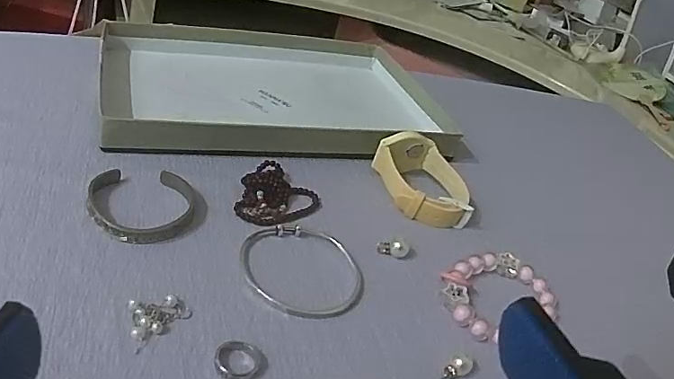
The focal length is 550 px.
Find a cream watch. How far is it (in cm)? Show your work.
Pixel: (402, 154)
Edge pixels: (385, 139), (457, 226)
Apparent size = √((457 - 385)² + (226 - 139)²) = 113 px
True size ≈ 8.4 cm
Depth = focal length × true size / apparent size = 550 × 8.4 / 113 = 40.9 cm
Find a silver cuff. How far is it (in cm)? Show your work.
Pixel: (277, 231)
Edge pixels: (239, 255), (362, 289)
Apparent size = √((362 - 239)² + (289 - 255)²) = 128 px
True size ≈ 7.5 cm
Depth = focal length × true size / apparent size = 550 × 7.5 / 128 = 32.2 cm
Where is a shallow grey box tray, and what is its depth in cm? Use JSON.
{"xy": [177, 89], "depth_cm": 47.7}
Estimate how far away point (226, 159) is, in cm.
40.0
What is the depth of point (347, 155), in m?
0.44
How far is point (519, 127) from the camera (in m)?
0.57
